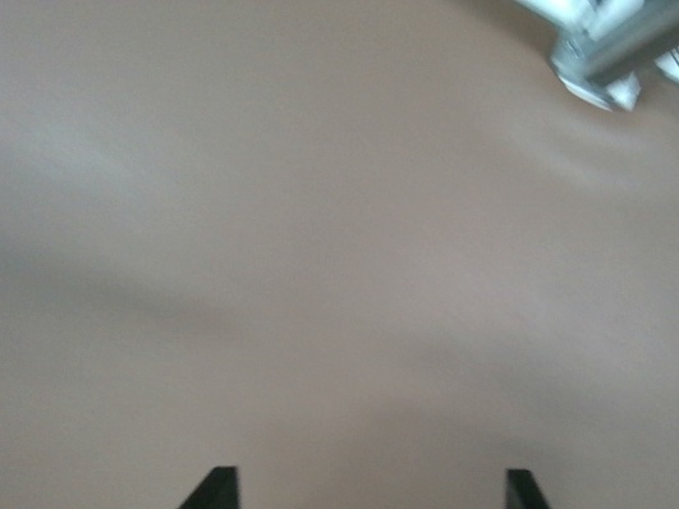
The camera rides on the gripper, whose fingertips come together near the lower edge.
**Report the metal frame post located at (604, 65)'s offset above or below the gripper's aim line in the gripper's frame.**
24.2 cm up

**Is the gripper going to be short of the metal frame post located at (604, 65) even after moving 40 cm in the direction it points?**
No

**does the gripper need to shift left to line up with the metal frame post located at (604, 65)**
No

